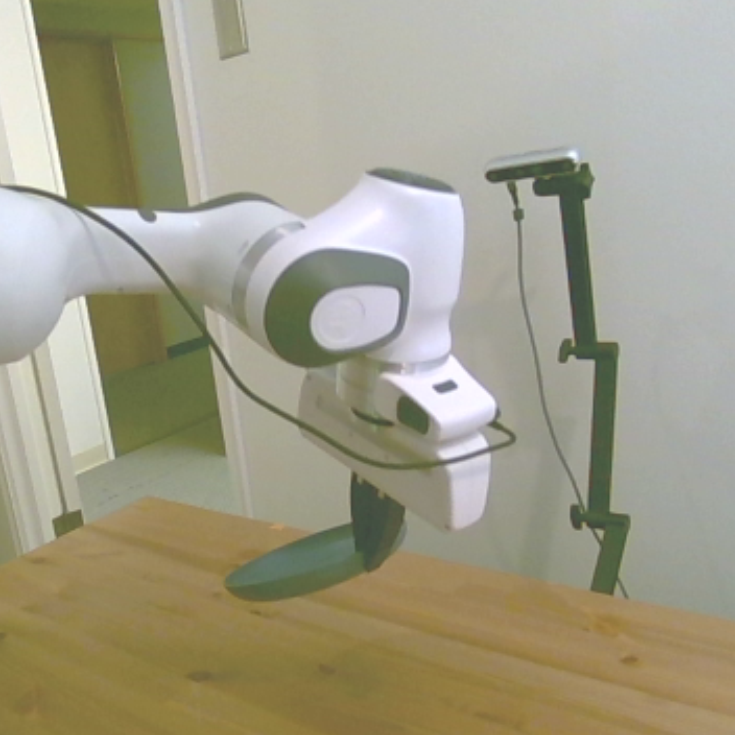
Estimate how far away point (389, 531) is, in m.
0.704
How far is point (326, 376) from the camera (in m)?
0.695
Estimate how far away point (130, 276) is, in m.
0.583
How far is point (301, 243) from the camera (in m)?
0.527
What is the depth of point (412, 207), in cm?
55.0
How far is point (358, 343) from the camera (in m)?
0.548
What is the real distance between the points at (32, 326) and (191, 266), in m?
0.187
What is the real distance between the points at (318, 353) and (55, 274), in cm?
18.0
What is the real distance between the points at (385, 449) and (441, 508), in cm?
6.8
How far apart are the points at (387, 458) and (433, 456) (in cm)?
5.0
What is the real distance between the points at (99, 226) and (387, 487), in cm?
31.0
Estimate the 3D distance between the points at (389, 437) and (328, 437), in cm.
7.7
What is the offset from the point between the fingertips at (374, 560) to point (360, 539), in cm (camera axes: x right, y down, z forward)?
-1.4, -2.0, -1.0
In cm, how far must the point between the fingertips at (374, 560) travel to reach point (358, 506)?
5.7
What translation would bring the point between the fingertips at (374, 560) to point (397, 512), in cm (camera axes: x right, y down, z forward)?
1.4, -4.9, -4.2
